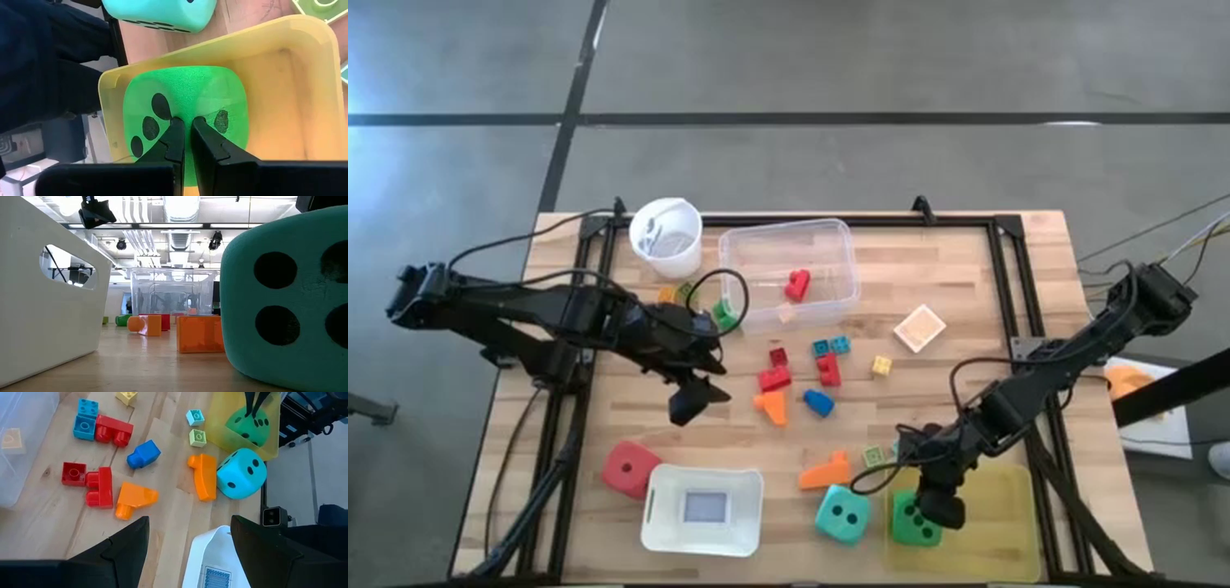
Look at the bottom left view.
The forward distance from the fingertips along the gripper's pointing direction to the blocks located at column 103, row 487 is 162 millimeters.
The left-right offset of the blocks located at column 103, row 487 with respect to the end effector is 123 millimeters left.
